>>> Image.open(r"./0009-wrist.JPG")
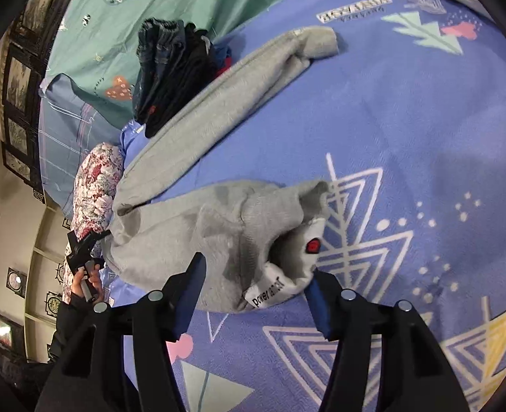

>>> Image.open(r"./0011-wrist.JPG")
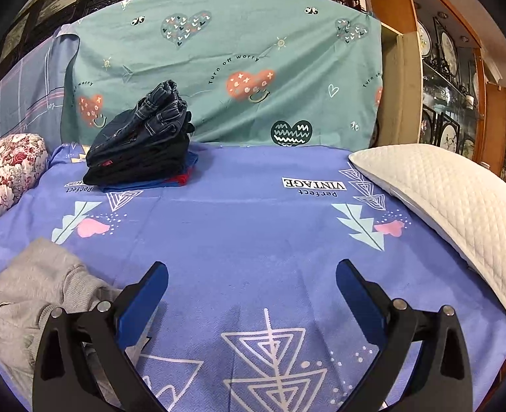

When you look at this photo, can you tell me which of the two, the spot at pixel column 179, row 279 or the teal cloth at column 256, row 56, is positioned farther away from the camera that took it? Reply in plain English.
I'd go with the teal cloth at column 256, row 56.

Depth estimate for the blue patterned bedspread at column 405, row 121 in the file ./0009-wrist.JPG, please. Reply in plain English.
12.3 cm.

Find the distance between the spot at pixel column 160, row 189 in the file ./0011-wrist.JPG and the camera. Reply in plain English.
42.5 cm or so.

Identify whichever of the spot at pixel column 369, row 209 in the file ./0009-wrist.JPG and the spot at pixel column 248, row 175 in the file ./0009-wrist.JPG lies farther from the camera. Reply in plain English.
The spot at pixel column 248, row 175 in the file ./0009-wrist.JPG is more distant.

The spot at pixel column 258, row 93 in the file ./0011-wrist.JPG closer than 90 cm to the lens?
Yes.

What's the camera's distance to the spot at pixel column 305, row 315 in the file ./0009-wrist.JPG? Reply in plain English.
Looks like 11.4 cm.

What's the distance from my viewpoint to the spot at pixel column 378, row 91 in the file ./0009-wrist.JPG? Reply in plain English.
Somewhere near 15.0 cm.

